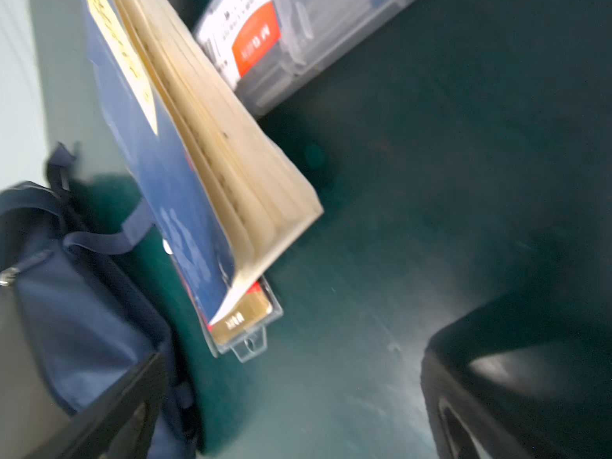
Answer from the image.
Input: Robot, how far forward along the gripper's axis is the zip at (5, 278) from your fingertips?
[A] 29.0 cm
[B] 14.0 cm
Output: [B] 14.0 cm
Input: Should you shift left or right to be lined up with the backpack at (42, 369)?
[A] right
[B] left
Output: [B] left
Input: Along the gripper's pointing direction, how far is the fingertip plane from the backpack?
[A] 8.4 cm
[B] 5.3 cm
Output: [A] 8.4 cm
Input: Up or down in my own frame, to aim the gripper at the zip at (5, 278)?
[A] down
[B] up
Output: [A] down
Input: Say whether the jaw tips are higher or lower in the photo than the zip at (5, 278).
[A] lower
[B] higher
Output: [A] lower
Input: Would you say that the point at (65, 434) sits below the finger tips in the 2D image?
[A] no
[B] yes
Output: [B] yes
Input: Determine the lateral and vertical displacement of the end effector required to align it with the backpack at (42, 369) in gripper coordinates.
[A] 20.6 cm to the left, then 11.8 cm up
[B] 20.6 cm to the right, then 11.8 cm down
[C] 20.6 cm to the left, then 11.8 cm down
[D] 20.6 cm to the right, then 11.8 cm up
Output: [C] 20.6 cm to the left, then 11.8 cm down
